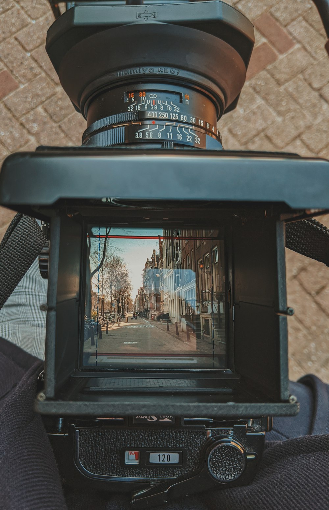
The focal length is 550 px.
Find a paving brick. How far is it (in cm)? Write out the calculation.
Pixel: (29, 96)
Edges: (9, 109), (51, 82)
Size in the image = sqrt((51 - 9)**2 + (109 - 82)**2) = 50 px
True size ~ 19.0 cm
Distance from the camera = focal length * true size / size in the image = 550 * 19.0 / 50 = 209.0 cm
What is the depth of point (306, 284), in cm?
200.2
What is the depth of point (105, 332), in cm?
101.8
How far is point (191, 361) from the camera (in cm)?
102.1
